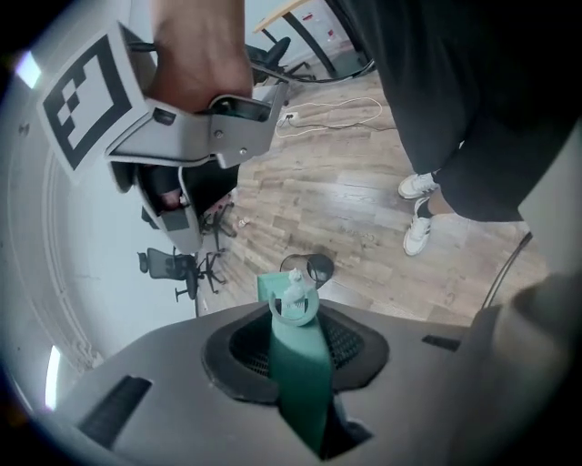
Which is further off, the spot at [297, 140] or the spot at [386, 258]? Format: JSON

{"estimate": "spot at [297, 140]"}

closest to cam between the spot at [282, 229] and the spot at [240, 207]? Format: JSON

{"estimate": "spot at [282, 229]"}

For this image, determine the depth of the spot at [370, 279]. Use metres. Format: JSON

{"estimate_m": 0.668}

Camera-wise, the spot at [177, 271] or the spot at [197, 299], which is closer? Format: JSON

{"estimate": "spot at [177, 271]"}

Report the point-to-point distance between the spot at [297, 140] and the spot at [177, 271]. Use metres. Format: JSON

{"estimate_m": 2.273}

